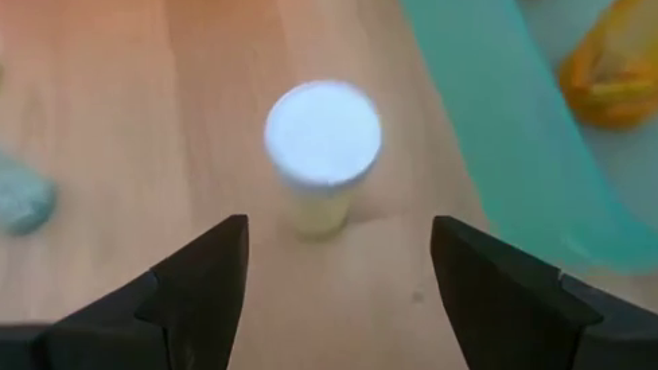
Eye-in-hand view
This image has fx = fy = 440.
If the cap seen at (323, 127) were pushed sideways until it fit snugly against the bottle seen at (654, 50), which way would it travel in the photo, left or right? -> Right
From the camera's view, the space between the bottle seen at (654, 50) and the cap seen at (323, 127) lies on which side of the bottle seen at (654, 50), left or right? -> Left
